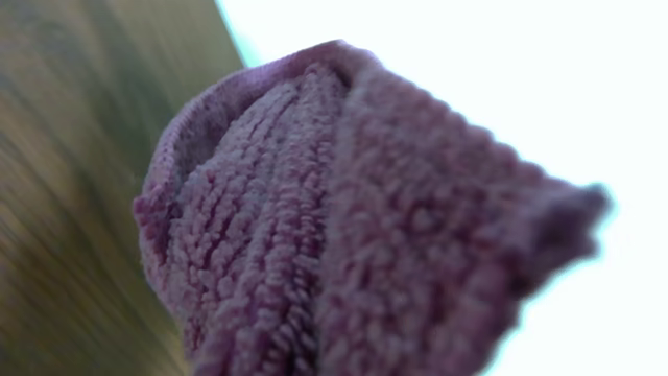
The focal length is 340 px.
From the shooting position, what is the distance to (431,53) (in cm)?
23.9

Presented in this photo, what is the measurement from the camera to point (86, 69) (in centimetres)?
16.1

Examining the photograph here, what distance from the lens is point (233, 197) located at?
0.086 metres

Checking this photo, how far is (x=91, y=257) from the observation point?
15.9cm

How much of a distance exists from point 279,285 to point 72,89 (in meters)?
0.158

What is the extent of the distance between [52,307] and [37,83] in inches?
3.83

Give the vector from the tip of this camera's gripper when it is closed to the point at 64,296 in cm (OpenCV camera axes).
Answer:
(-12.0, 1.4, 5.4)

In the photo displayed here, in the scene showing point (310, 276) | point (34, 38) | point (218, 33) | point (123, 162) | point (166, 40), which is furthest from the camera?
point (218, 33)

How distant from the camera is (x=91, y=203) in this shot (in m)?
0.160

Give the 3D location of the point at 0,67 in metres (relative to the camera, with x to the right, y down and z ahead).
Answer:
(-0.135, -0.049, 0.136)

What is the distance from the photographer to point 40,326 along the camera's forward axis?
0.141 metres

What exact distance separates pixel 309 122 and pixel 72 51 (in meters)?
0.141

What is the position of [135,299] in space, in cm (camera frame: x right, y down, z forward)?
(-10.5, 5.8, 17.5)

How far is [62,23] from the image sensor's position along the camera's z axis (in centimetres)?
15.4

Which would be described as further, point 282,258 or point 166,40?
point 166,40

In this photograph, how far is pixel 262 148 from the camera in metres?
0.094

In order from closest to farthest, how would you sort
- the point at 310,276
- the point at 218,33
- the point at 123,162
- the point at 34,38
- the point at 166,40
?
the point at 310,276 < the point at 34,38 < the point at 123,162 < the point at 166,40 < the point at 218,33

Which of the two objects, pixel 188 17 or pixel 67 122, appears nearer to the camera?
pixel 67 122

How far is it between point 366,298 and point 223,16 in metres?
0.243

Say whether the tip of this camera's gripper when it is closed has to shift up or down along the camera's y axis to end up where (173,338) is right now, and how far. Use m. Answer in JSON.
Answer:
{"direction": "down", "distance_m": 0.052}

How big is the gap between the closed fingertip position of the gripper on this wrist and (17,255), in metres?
0.136

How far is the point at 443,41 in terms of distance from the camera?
233 millimetres

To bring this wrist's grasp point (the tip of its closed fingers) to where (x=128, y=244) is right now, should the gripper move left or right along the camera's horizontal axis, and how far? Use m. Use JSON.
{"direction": "left", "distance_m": 0.106}

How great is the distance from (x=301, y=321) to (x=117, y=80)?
0.568ft

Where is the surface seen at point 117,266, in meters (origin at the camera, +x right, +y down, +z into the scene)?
(-0.110, 0.039, 0.169)

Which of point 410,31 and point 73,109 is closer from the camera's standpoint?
point 73,109

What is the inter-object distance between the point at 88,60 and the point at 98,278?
106 mm
